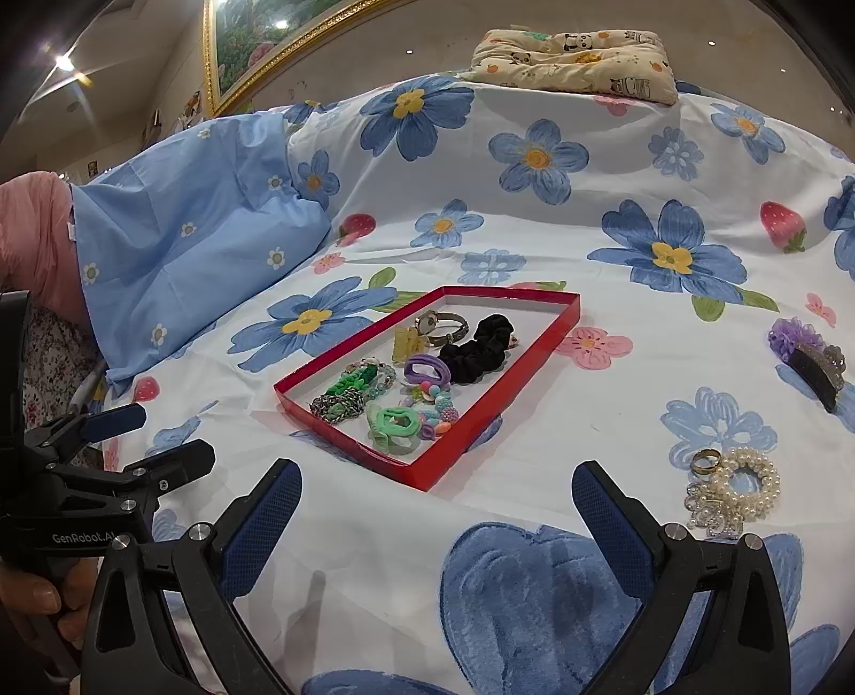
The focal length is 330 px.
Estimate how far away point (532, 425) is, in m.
0.23
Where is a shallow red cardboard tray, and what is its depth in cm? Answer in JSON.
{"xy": [420, 473], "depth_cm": 18.5}
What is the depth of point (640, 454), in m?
0.18
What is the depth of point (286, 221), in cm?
67.4
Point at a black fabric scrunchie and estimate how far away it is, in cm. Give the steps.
Position in the image: (479, 355)
Opposite edges: (450, 370), (513, 328)
Span in pixels = √((513 − 450)² + (370 − 328)²) = 76 px
Actual span ≈ 7.0 cm
Depth = focal length × actual span ÷ span in pixels = 330 × 7.0 ÷ 76 = 30.4 cm
